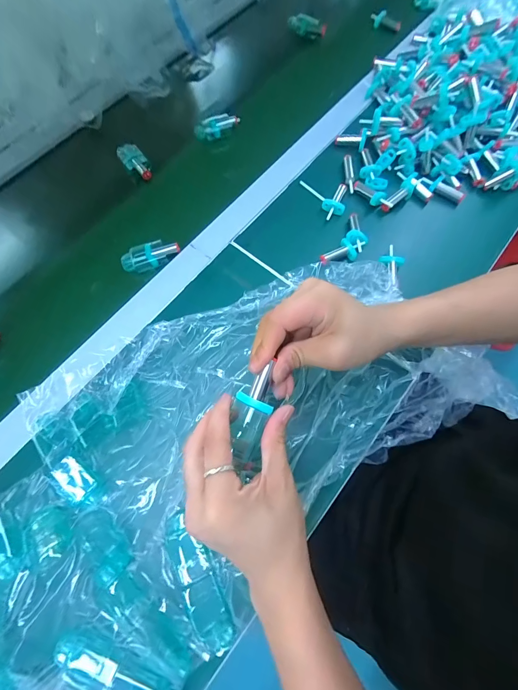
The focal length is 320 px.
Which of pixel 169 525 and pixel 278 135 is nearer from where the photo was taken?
pixel 169 525

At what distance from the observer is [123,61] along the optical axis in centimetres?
48.3

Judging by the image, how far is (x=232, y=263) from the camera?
432 mm

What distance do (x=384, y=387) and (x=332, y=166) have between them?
1.171ft

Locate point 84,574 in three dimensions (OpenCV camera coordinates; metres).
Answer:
(-0.165, 0.218, 0.304)

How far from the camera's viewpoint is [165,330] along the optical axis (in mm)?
386

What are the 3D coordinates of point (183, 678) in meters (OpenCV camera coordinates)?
(-0.066, 0.293, 0.282)

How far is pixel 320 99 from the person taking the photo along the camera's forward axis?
78.0 cm

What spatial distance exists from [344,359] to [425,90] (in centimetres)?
46.5

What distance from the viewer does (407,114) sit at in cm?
45.6

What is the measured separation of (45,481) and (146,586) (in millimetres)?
146

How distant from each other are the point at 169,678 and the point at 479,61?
0.821 m

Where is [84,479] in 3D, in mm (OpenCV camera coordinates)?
(-181, 139, 333)

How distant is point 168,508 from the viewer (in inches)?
12.90

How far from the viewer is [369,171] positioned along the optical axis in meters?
0.469

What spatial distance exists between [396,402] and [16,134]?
638mm

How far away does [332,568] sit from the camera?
45.5 centimetres

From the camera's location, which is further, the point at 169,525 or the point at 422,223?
the point at 422,223

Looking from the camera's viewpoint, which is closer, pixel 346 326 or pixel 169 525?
pixel 346 326

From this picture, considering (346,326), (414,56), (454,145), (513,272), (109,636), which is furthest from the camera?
(414,56)

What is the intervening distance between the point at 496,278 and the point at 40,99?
67.7cm

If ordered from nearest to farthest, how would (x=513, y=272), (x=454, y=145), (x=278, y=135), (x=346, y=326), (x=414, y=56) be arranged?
(x=346, y=326) → (x=513, y=272) → (x=454, y=145) → (x=414, y=56) → (x=278, y=135)

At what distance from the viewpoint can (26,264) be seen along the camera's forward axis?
613 millimetres
